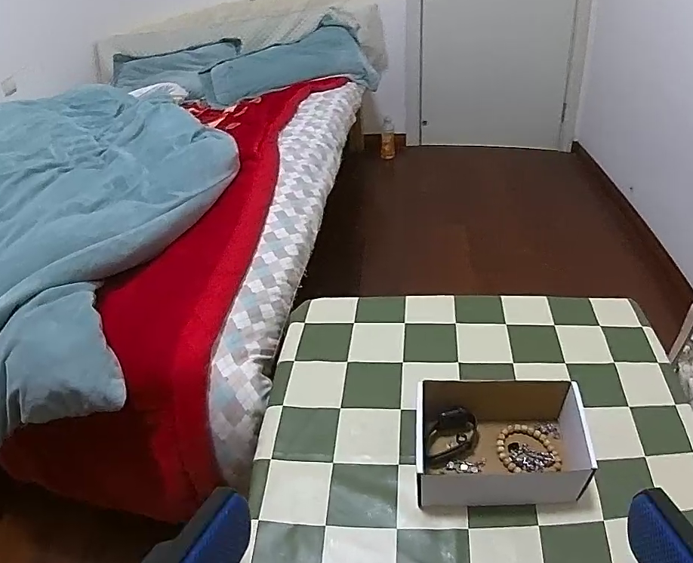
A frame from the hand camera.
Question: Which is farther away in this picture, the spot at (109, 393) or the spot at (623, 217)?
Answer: the spot at (623, 217)

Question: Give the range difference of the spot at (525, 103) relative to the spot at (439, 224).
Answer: 0.49 m

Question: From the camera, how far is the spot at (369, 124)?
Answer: 2.48 m

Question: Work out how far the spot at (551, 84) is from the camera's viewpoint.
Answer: 2.20 m

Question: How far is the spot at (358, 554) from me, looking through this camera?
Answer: 0.41 m

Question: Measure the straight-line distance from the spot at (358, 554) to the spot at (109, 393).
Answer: 0.39 m

